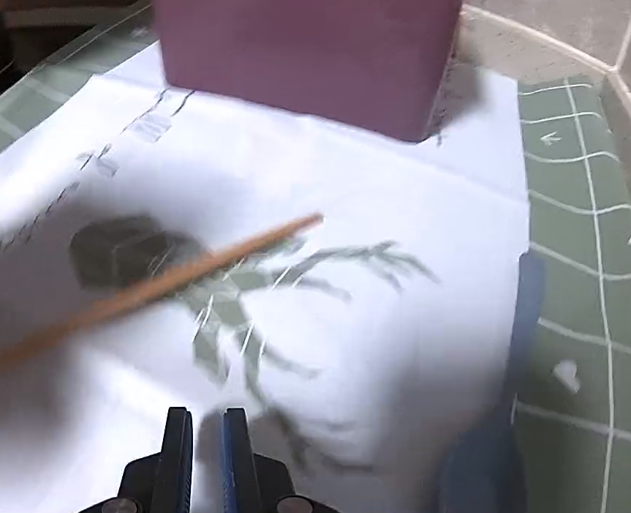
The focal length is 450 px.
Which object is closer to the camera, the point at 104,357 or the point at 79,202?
the point at 104,357

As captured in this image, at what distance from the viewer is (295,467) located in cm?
12.8

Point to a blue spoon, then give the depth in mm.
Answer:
(502,416), 155 mm

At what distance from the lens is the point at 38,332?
0.489 ft

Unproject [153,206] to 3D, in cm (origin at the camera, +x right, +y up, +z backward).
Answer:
(-7.6, 2.5, -20.5)

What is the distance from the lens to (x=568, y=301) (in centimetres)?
19.9

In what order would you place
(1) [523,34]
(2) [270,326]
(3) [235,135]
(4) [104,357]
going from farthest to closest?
(1) [523,34] > (3) [235,135] > (2) [270,326] > (4) [104,357]

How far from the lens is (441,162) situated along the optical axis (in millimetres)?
256

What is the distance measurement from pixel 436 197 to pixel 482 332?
0.081 meters

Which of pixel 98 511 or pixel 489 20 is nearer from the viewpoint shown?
pixel 98 511

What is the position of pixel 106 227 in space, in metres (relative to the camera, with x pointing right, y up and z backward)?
(-0.096, 0.015, -0.193)

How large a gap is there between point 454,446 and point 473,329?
0.054 metres

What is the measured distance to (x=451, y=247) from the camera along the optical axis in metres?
0.211

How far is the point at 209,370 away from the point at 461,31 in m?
0.351

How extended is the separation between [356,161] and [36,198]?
0.173 m

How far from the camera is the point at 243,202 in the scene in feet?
0.698

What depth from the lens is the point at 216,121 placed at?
25.6cm

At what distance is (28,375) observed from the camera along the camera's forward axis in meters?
0.135
